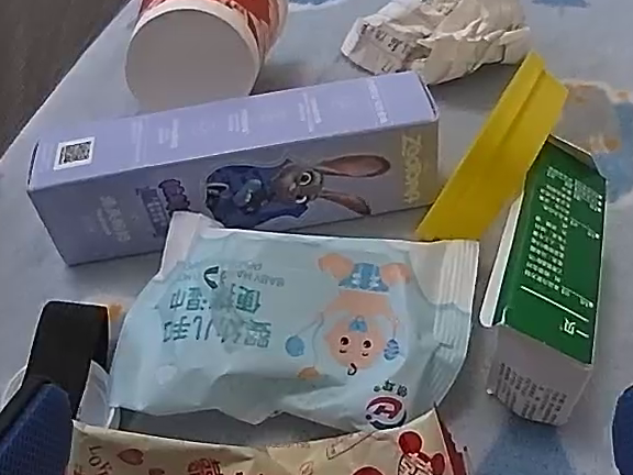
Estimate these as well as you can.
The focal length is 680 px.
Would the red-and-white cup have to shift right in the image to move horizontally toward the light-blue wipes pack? Yes
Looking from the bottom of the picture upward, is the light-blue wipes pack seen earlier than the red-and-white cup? Yes
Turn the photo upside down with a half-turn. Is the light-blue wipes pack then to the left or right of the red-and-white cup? Left
